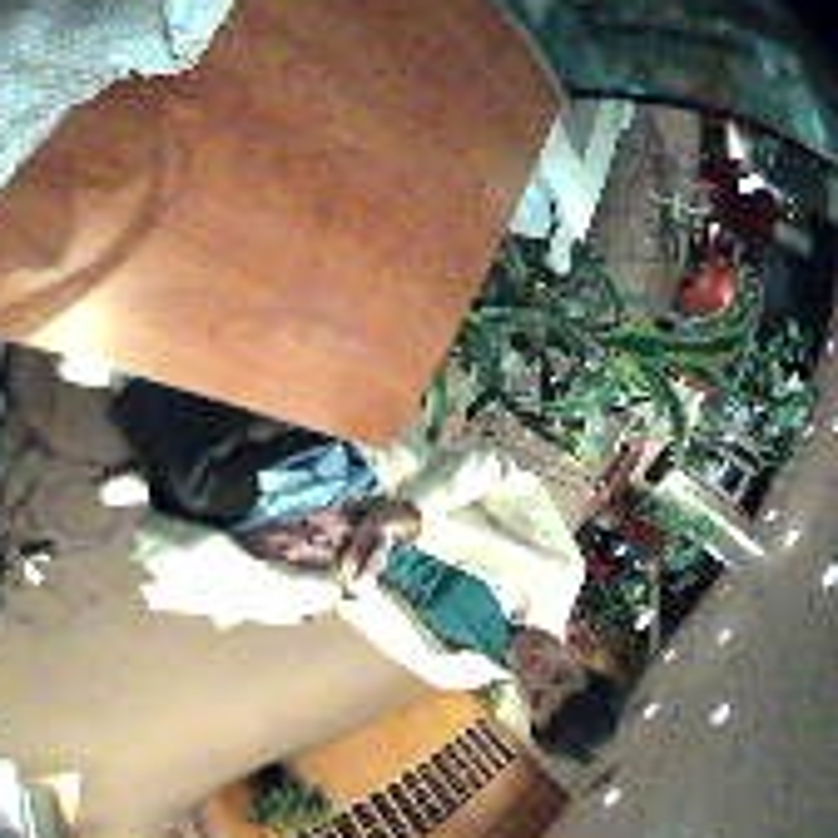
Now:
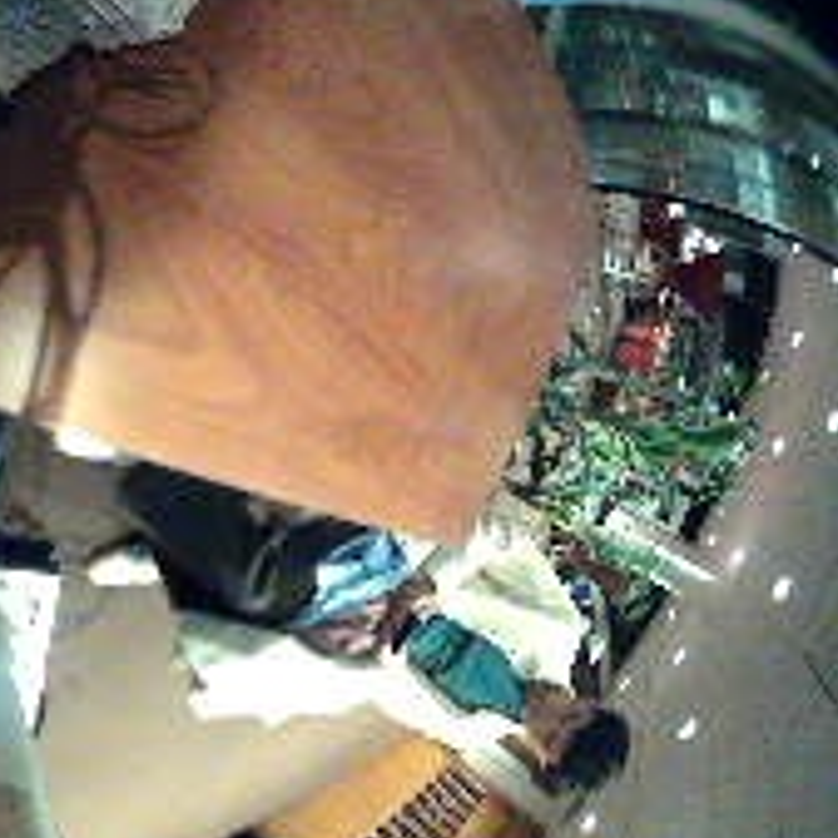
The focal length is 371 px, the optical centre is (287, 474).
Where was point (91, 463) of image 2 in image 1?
[96, 390]
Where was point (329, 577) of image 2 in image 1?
[272, 482]
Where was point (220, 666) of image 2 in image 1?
[163, 559]
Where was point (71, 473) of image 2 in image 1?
[79, 400]
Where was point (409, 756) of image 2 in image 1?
[438, 704]
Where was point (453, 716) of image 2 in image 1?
[436, 652]
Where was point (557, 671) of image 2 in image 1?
[551, 620]
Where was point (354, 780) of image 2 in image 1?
[386, 724]
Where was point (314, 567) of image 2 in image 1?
[258, 472]
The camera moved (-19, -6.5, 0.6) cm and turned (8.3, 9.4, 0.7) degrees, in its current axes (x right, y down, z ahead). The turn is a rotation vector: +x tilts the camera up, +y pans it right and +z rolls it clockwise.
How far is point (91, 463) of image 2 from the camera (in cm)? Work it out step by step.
Same point in image 1: (96, 390)
Lens distortion: too large to triangulate
Depth ≈ 86.9 cm
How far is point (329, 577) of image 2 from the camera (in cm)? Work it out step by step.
Same point in image 1: (272, 482)
Lens distortion: small
Without the rotation = (272, 482) rotated by (-8.3, -9.4, -0.7) degrees = (210, 538)
Shift in x = 210 − 329 = -119 px
Pixels from centre = 210 − 287 = -77 px
Depth = (focal length × move right − pixels from centre × move ahead) ÷ shift = (371 × (-19) − (-77) × 0.6) ÷ (-119) = (-7049 − (-46.2)) ÷ (-119) = -7002.8 ÷ (-119) = 58.8 cm
